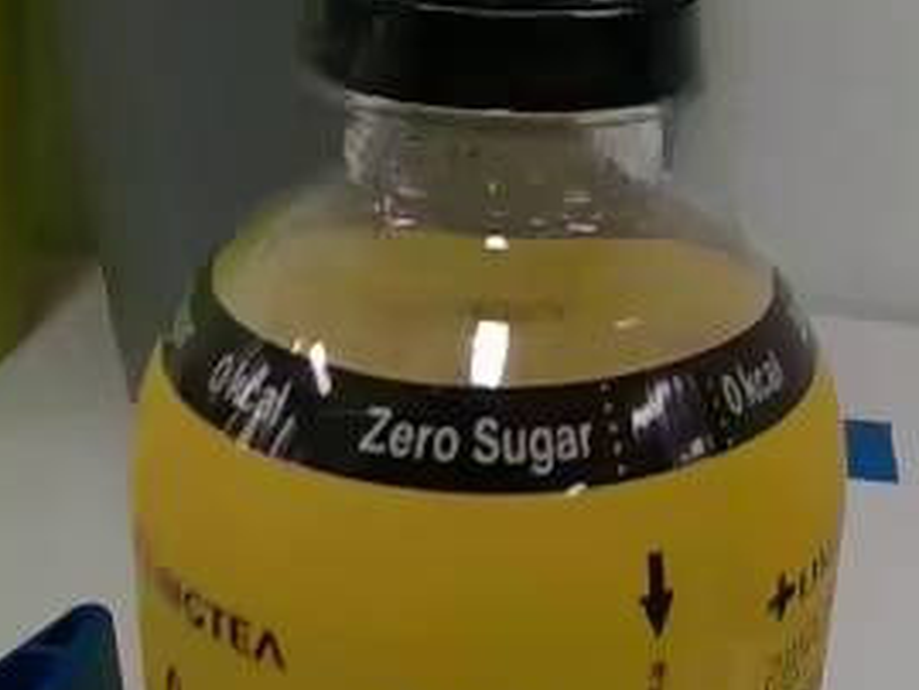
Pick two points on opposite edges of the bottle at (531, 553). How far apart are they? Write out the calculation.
Real size ≈ 5.5 cm
Opposite edges: (138, 553), (835, 553)
Apparent size = 835 − 138 = 697 px
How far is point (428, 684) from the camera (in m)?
0.09
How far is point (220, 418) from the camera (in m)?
0.10
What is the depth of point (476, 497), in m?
0.09
